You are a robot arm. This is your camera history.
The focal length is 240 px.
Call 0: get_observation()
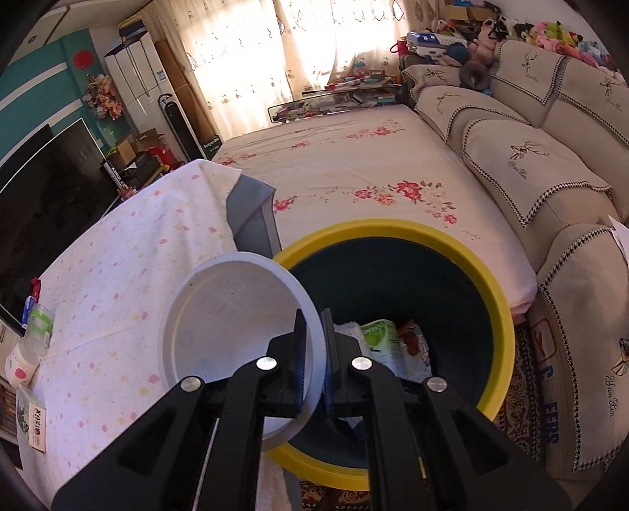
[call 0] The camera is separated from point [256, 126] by 234.7 cm.
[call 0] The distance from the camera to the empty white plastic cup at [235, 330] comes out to 12.2 cm.
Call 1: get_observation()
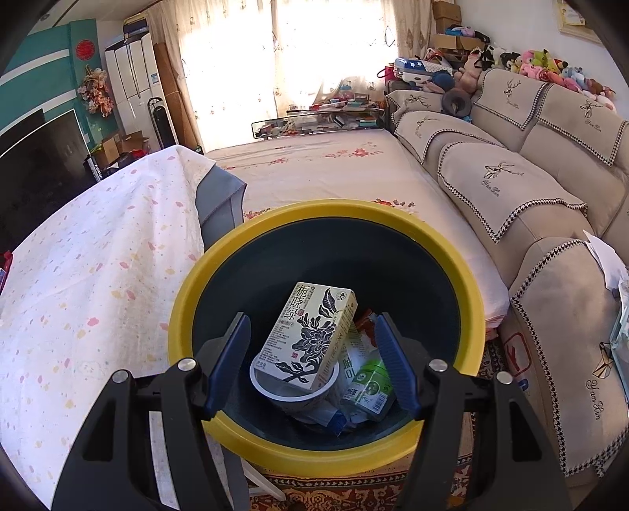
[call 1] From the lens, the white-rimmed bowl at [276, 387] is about 21.4 cm away.
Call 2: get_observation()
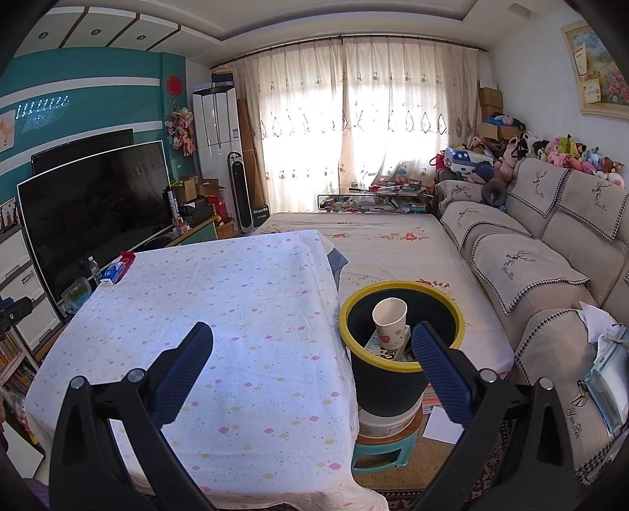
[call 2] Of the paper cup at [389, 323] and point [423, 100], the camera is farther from point [423, 100].
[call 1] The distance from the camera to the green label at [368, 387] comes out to 21.8 cm.
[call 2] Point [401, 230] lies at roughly 199.7 cm from the camera.
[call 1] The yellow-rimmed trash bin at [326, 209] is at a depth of 24.0 cm.
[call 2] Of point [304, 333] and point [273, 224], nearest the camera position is point [304, 333].
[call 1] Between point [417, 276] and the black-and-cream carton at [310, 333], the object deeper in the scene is the black-and-cream carton at [310, 333].
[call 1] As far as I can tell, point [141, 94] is 150.7 cm from the camera.
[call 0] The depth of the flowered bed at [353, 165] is 121.0 cm.
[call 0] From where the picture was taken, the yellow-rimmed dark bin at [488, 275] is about 16.2 cm away.
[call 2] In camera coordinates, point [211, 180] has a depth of 236.5 cm.
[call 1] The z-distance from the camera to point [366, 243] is 24.0 cm.
